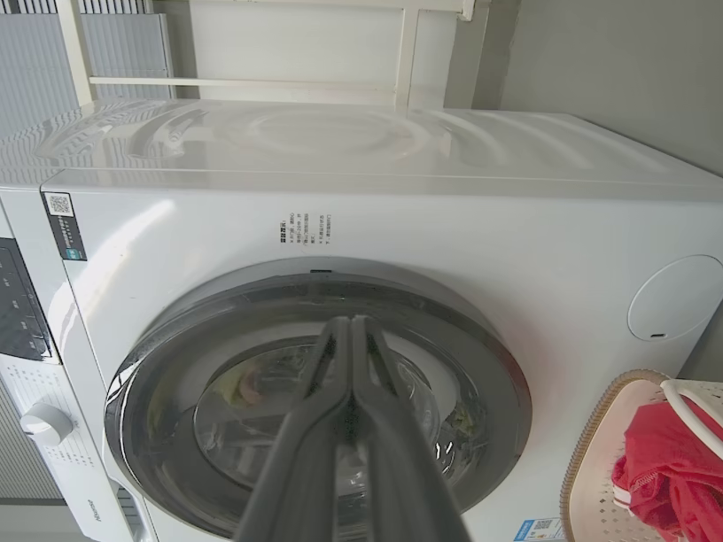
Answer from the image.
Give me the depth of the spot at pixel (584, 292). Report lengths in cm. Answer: about 42.0 cm
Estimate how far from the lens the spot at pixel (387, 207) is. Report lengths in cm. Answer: about 35.5 cm
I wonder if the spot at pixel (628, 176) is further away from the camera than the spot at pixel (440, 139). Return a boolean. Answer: false
